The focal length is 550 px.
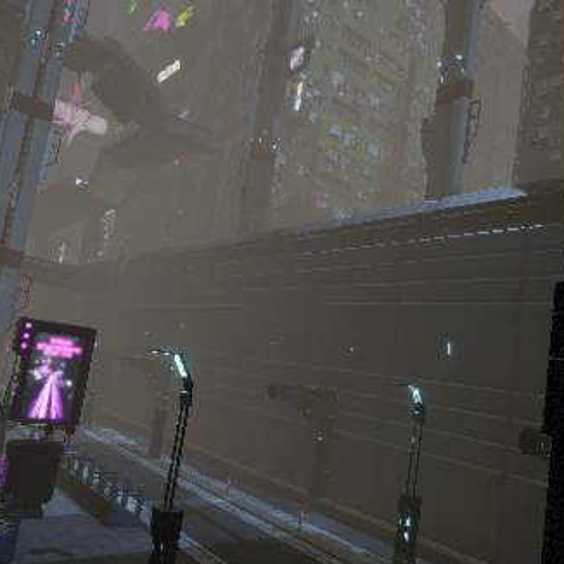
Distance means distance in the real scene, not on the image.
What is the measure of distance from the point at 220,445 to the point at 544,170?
80.9 feet

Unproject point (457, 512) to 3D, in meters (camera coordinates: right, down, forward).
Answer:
(6.50, 8.53, 19.46)

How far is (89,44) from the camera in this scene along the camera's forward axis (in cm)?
4916

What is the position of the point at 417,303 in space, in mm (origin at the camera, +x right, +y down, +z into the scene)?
(5838, 953, 23004)

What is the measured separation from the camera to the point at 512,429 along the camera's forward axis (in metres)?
18.2

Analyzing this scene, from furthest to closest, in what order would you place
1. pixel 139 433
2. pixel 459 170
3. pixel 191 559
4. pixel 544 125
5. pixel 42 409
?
pixel 139 433, pixel 544 125, pixel 459 170, pixel 42 409, pixel 191 559

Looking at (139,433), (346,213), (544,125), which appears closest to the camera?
(544,125)

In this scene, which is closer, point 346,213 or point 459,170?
point 459,170

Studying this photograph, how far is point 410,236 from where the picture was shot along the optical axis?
24757 mm

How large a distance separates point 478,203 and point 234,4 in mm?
62476

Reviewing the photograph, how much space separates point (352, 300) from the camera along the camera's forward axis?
86.5ft

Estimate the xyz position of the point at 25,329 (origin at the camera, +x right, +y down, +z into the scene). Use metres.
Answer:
(-7.79, 1.52, 17.93)

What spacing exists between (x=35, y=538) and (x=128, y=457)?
13.3m

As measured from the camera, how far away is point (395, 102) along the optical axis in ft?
228

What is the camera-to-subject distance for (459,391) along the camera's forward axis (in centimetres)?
2029

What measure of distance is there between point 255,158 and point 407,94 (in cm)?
3420

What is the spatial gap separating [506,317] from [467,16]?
1934 cm

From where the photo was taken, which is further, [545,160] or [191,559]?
[545,160]

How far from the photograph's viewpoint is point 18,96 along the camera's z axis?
34.3 metres

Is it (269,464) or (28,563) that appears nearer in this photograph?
(28,563)

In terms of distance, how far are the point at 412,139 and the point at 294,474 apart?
52445 mm

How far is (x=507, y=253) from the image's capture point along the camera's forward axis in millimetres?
19957

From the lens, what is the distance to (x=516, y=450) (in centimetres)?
1792
